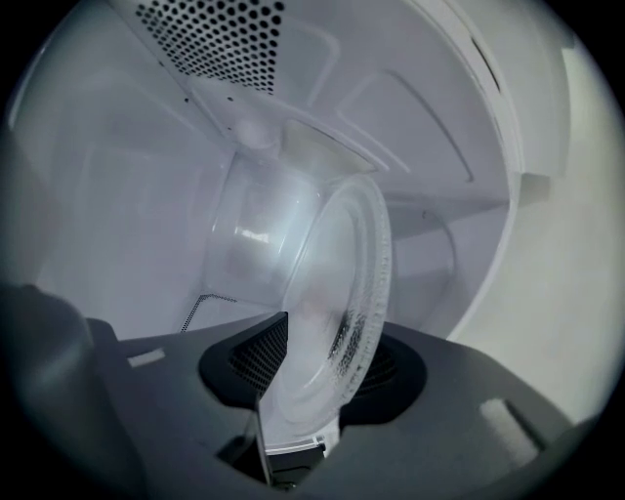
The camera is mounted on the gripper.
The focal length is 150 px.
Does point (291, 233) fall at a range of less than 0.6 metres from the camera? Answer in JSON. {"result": true}
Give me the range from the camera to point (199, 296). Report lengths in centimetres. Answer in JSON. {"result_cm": 24.3}
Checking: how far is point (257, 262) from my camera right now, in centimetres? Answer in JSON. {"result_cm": 29.4}
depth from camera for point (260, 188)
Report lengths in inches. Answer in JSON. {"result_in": 10.0}
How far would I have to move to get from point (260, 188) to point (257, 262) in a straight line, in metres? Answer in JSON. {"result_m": 0.146}
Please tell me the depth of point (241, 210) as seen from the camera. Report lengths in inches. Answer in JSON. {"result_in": 10.1}
